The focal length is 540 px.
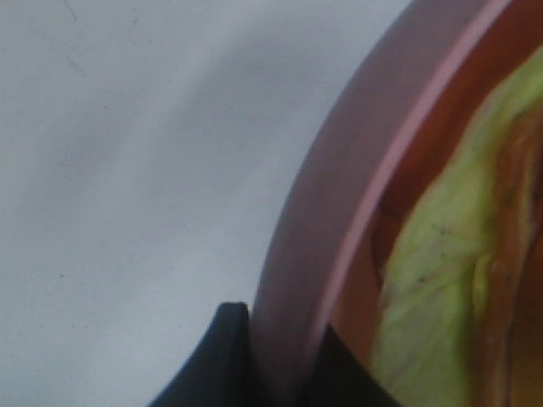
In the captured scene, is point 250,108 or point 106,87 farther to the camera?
point 250,108

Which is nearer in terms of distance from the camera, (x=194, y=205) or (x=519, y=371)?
(x=519, y=371)

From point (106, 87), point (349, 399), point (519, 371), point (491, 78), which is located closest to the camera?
point (349, 399)

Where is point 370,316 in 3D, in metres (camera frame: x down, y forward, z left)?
(0.024, 0.116, -0.021)

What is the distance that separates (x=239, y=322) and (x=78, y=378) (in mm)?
249

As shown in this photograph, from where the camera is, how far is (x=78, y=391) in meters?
0.318

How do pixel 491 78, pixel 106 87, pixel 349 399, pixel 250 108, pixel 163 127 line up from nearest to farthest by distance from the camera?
pixel 349 399 < pixel 491 78 < pixel 106 87 < pixel 163 127 < pixel 250 108

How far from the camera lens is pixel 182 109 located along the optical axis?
1.028ft

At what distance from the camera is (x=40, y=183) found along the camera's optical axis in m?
0.276

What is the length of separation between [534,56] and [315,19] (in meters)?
0.270

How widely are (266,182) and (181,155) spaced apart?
0.068m

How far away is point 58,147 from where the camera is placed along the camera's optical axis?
10.89 inches

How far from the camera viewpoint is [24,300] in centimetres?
28.6

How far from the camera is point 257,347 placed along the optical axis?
92 mm

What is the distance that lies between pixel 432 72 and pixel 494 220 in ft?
0.158

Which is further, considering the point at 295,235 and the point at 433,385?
the point at 433,385

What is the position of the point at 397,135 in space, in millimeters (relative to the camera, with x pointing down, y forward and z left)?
(-10, 77, -18)

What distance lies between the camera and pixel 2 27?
9.81 inches

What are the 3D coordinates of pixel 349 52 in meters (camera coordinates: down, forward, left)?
(-0.106, 0.384, -0.055)

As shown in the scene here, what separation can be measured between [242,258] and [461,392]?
24.6 centimetres

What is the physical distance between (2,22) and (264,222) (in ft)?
0.646

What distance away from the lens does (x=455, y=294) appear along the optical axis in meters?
0.119

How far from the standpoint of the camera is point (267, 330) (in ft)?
0.292
